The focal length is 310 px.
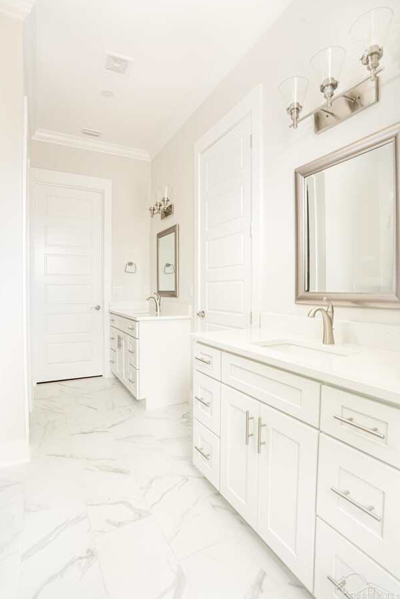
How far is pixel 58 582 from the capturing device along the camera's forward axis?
114 centimetres

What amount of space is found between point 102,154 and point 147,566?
3.97 m

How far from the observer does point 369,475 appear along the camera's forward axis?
827 millimetres

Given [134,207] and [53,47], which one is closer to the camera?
[53,47]

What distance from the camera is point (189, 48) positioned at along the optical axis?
2.27 m

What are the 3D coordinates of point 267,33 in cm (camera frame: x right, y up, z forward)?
(43, 171, 199)

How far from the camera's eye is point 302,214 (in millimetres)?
1720

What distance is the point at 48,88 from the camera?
2730mm

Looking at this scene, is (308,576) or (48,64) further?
(48,64)

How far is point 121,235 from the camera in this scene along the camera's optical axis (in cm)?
392

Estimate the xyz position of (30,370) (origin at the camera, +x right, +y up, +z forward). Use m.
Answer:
(-1.39, -0.58, 2.52)

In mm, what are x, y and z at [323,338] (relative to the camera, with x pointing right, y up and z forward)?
(584, -186, 1473)

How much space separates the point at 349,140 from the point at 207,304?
5.29ft

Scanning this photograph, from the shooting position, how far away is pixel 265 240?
2025mm

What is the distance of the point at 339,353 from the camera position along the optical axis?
4.50ft

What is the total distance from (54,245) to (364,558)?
3770mm

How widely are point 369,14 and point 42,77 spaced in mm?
2519

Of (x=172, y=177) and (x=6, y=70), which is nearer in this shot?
(x=6, y=70)

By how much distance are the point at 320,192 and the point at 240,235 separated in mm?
728

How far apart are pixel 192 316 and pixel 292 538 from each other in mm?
2048

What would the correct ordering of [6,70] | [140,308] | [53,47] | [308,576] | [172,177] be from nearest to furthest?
[308,576]
[6,70]
[53,47]
[172,177]
[140,308]

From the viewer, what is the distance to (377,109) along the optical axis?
1339 millimetres

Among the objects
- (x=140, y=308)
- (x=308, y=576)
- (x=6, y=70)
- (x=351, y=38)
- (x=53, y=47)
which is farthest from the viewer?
(x=140, y=308)
